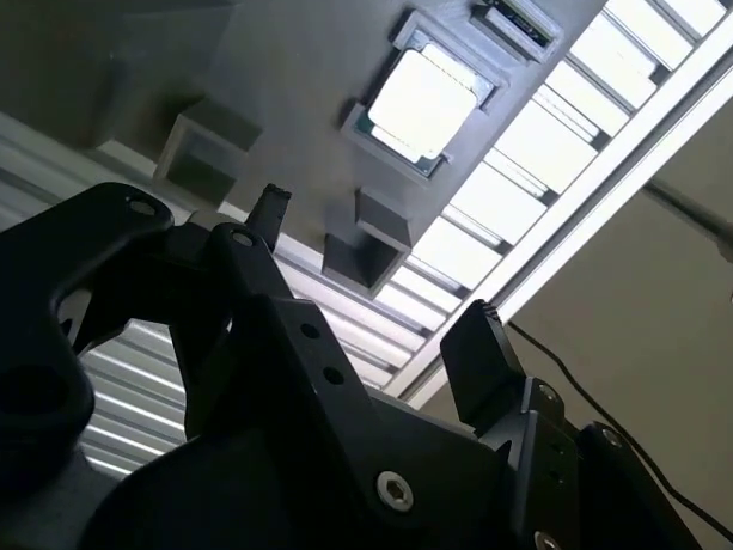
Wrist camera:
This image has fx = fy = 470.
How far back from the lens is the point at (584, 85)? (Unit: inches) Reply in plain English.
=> The point at (584, 85) sits 9.6 inches from the camera.
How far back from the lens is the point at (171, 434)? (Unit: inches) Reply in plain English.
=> The point at (171, 434) sits 14.9 inches from the camera.
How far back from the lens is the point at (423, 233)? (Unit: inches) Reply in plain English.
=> The point at (423, 233) sits 11.0 inches from the camera.
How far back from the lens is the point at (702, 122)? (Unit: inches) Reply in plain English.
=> The point at (702, 122) sits 10.0 inches from the camera.
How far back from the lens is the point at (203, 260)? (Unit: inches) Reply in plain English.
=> The point at (203, 260) sits 4.0 inches from the camera.
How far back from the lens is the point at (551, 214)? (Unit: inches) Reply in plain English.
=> The point at (551, 214) sits 11.1 inches from the camera.
